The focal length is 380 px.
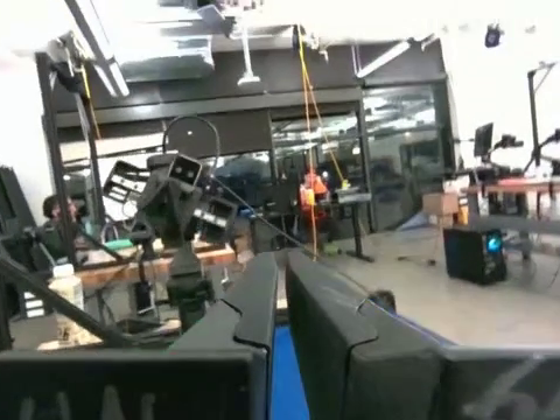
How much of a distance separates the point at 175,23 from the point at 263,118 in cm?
167.1

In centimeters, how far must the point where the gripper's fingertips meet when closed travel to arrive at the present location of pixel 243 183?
482.6

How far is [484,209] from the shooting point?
12.422 feet

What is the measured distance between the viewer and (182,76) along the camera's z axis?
4.568m

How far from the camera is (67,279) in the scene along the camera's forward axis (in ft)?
2.586

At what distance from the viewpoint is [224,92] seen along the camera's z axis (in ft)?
15.838

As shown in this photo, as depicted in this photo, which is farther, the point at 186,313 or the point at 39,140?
the point at 39,140

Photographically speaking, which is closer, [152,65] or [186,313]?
[186,313]

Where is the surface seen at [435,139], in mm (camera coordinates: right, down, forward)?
(2175, -995, 5477)

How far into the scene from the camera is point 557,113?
12.828 ft

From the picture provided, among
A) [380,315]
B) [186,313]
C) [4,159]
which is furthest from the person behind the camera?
[4,159]

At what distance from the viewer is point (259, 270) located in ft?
0.299

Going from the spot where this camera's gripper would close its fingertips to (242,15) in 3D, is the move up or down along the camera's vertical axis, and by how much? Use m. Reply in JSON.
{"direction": "up", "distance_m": 2.054}

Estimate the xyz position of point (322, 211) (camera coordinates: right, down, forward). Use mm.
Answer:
(519, 19, 4796)

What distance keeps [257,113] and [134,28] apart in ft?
6.015

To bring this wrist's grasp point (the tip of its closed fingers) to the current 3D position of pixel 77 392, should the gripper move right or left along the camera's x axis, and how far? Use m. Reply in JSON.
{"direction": "left", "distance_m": 0.020}

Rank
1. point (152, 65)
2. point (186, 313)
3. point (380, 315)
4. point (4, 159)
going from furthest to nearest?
point (152, 65) → point (4, 159) → point (186, 313) → point (380, 315)

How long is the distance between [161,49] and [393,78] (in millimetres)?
3102

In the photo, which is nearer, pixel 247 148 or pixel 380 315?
pixel 380 315

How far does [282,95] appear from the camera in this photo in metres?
4.974

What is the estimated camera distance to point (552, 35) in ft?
14.708

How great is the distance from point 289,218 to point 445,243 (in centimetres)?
173.3

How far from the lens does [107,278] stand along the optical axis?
66.29 inches

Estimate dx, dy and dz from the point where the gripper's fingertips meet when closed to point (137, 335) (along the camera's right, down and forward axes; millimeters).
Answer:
(-302, 245, 661)

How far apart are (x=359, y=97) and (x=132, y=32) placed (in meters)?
2.996

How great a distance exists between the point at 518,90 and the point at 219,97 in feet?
11.983

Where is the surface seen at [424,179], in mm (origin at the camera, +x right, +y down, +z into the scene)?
(2015, -439, 5489)
